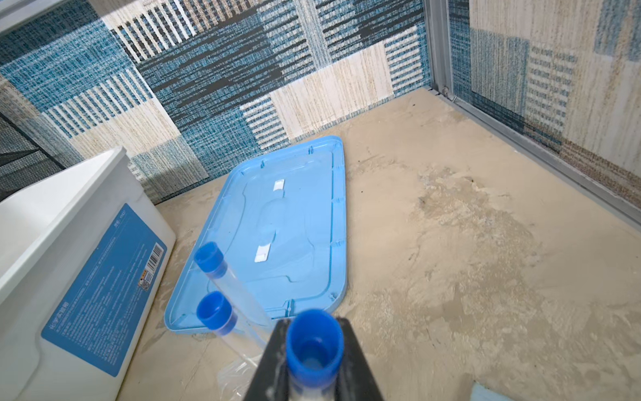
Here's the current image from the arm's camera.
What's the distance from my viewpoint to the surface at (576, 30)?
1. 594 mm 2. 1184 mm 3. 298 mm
3
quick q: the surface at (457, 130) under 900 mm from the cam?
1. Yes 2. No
1
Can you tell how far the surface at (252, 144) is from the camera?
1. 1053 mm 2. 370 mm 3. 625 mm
3
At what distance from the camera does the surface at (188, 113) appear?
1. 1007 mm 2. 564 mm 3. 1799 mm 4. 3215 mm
2
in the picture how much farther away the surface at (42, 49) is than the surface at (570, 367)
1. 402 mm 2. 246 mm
2
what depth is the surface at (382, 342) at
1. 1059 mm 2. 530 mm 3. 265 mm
3
